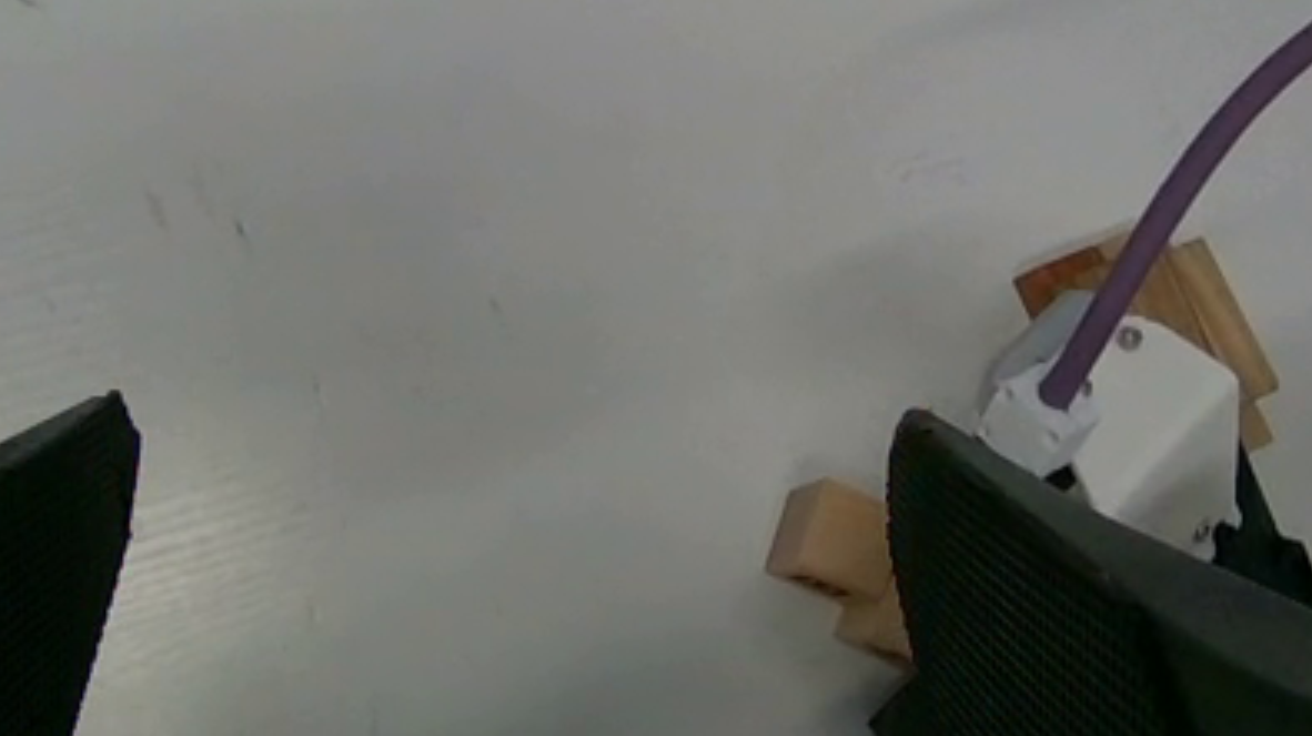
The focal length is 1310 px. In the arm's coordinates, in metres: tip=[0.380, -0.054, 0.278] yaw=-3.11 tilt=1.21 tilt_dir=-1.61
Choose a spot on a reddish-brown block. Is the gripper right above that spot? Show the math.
Reddish-brown block: at (1177, 298)
Where the gripper would land: (371, 602)
Error right in the image ~ 0.274 m
Error up in the image ~ 0.108 m
Image right, in the arm's axes = (cos(yaw), sin(yaw)) = (cos(-3.11), sin(-3.11)) = (-1.000, -0.032)
Image up, in the arm's axes = (-sin(yaw), cos(yaw)) = (0.032, -1.000)
Move = error right * image right + error up * image up = 0.274 * (-1.000, -0.032) + 0.108 * (0.032, -1.000) = (-0.271, -0.117) m
New position = tip + move = (0.380, -0.054) + (-0.271, -0.117) = (0.109, -0.171) m
Length of the move = sqrt((-0.271)**2 + (-0.117)**2) = 0.295 m
Lined up (within 0.02 m)? 0.295 >= 0.02, so no
